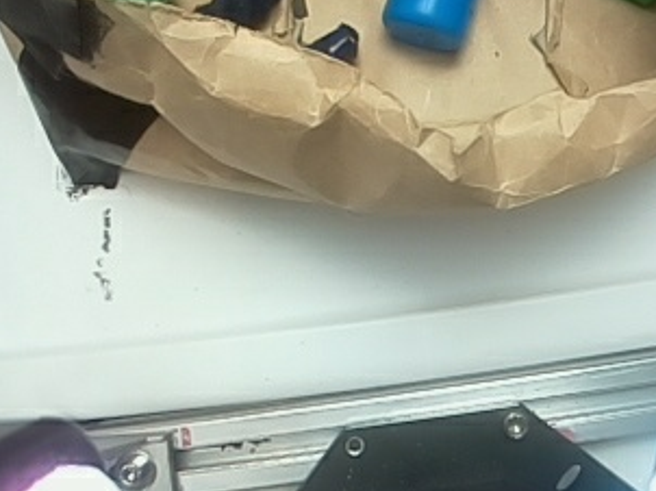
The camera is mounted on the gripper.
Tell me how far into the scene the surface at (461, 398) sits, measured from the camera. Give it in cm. About 27.7 centimetres.
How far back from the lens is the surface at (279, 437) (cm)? About 28.0 centimetres.
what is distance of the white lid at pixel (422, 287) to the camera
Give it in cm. About 27.9 centimetres.
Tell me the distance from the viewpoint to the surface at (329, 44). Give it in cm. About 27.2 centimetres.
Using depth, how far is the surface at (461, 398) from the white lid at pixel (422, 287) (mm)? About 45 millimetres.
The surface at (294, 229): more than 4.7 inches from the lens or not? Yes.
